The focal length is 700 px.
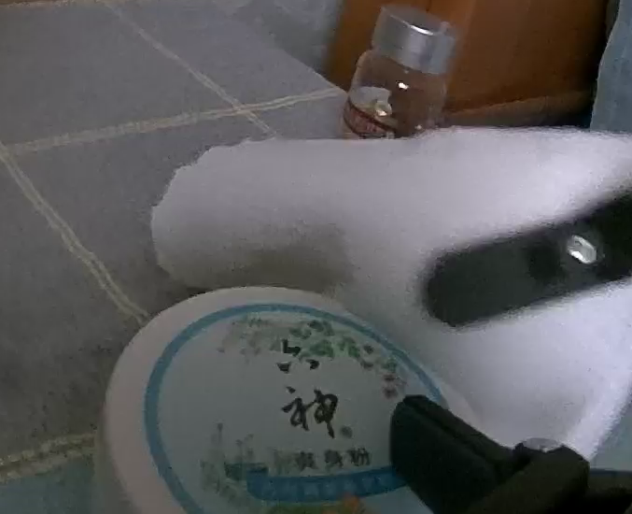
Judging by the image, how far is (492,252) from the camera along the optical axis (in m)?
0.163

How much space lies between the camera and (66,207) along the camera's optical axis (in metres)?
0.274

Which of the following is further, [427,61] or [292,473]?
[427,61]

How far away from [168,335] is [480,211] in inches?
3.34

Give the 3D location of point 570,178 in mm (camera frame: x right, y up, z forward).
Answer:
(68, 20, 175)

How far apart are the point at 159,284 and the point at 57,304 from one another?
0.135 feet

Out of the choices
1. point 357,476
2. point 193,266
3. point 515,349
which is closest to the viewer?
point 357,476

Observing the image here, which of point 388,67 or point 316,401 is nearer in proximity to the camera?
point 316,401

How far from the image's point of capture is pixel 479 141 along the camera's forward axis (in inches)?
7.56

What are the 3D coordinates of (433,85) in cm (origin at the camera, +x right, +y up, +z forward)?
(5.8, 8.0, 32.2)

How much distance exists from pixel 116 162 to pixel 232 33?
0.684ft

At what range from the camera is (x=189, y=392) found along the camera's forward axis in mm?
153

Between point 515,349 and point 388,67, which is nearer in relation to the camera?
point 515,349

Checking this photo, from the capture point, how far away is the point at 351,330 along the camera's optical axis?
0.181m

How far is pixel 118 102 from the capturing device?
0.355 meters

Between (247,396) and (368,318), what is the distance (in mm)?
48

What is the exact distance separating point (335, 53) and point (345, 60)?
0.015 metres

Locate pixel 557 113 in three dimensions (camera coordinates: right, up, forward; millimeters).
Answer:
(263, 148, 705)

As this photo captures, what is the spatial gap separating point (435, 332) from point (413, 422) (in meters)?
0.054

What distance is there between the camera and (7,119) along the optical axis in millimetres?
308

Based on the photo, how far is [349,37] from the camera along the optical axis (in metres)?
0.565

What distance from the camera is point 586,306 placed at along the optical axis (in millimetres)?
168

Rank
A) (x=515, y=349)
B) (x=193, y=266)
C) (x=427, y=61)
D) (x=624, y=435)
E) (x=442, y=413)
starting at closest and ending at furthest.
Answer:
(x=442, y=413) → (x=515, y=349) → (x=193, y=266) → (x=624, y=435) → (x=427, y=61)
